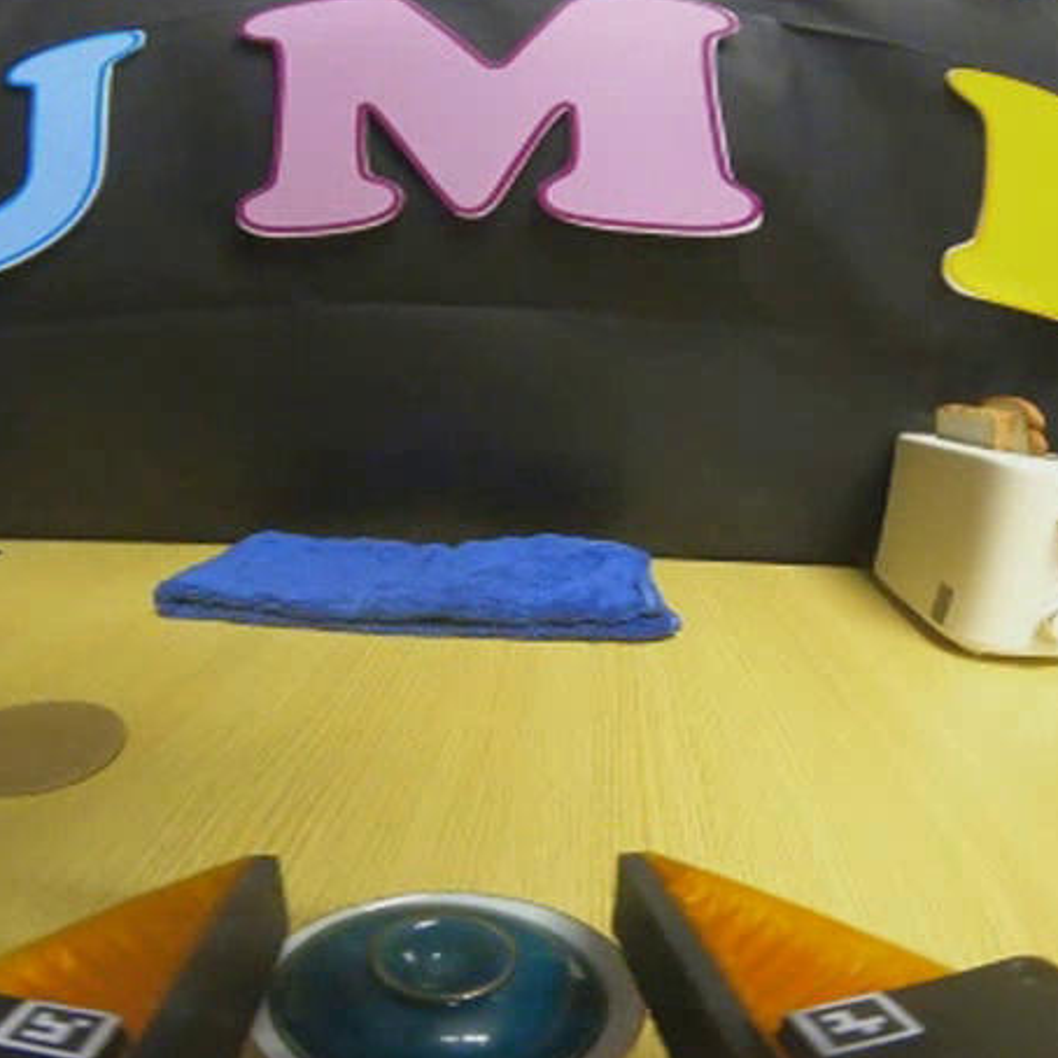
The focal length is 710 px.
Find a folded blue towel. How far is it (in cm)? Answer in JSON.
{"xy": [415, 588], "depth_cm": 45.3}
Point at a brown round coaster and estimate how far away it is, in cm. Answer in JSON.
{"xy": [26, 744], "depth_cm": 29.0}
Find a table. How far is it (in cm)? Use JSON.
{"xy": [933, 765], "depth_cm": 26.6}
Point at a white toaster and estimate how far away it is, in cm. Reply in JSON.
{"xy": [1005, 544], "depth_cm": 32.8}
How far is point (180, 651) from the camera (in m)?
0.396
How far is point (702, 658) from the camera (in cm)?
38.8
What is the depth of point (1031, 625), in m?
0.339
